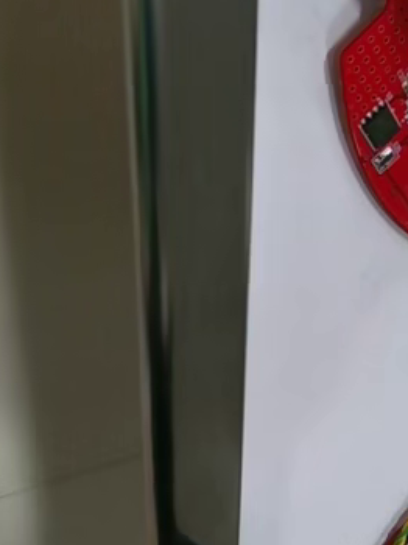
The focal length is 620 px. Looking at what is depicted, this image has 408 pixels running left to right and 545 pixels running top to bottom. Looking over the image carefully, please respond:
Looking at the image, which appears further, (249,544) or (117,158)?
(249,544)

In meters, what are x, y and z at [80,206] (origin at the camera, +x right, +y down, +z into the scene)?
(-0.021, -0.011, 0.102)

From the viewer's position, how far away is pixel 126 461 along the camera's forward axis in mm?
128

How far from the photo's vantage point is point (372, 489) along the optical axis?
0.173 m

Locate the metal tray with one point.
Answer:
(201, 176)

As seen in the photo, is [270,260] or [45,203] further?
[270,260]

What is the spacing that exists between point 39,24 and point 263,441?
0.334 feet

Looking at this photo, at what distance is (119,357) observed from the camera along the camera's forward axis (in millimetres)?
118

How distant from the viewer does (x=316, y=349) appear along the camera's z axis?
141 mm

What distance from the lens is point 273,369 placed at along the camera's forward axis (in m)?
0.137

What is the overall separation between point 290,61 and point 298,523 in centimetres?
11.9

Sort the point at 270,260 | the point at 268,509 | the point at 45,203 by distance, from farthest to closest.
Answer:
the point at 268,509 > the point at 270,260 > the point at 45,203

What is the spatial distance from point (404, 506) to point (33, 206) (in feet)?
0.477

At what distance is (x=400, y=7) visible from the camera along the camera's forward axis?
4.41 inches

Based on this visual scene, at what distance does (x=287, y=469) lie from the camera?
15.3cm

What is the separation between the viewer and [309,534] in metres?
0.168

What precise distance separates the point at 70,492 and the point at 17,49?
0.085 metres

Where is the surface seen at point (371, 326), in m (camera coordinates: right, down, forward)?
(0.040, 0.013, 0.145)
